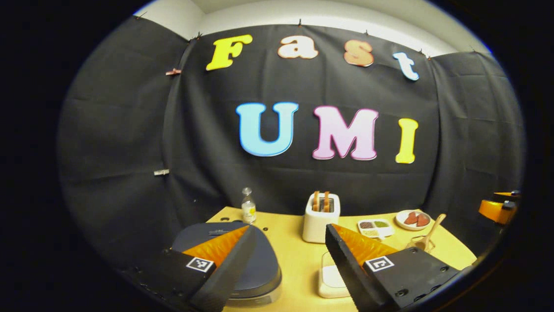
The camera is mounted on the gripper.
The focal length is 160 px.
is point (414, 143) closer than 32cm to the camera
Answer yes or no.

no

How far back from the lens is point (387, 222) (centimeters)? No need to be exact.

approximately 56cm

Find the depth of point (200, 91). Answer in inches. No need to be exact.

approximately 33in

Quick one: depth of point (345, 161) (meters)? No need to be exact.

approximately 0.76m

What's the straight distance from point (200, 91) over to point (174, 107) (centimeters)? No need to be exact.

approximately 21cm

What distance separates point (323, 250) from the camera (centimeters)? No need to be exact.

approximately 47cm

